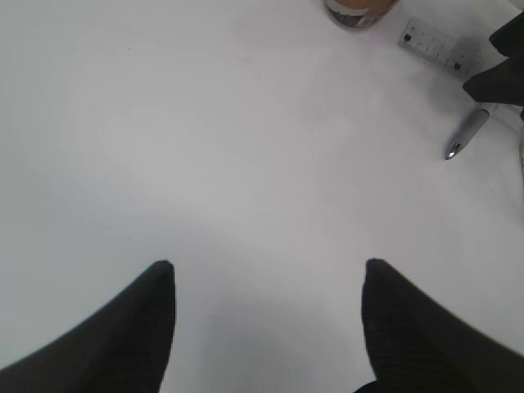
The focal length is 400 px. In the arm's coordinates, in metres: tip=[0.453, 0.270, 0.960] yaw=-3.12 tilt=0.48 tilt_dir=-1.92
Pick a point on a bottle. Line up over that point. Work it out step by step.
Bottle: at (354, 14)
Going straight down, the gripper lands at: (219, 244)
Offset right in the picture ≈ 0.099 m
Offset up in the picture ≈ 0.177 m
Picture right, in the arm's axes = (cos(yaw), sin(yaw)) = (cos(-3.12), sin(-3.12)) = (-1.000, -0.022)
Picture up, in the arm's axes = (-sin(yaw), cos(yaw)) = (0.022, -1.000)
Move = offset right × picture right + offset up × picture up = 0.099 × (-1.000, -0.022) + 0.177 × (0.022, -1.000) = (-0.095, -0.179) m
New position = tip + move = (0.453, 0.270) + (-0.095, -0.179) = (0.358, 0.091) m
Distance to move = √((-0.095)² + (-0.179)²) = 0.203 m
Lined up already (within 0.02 m)? 0.203 ≥ 0.02, so no
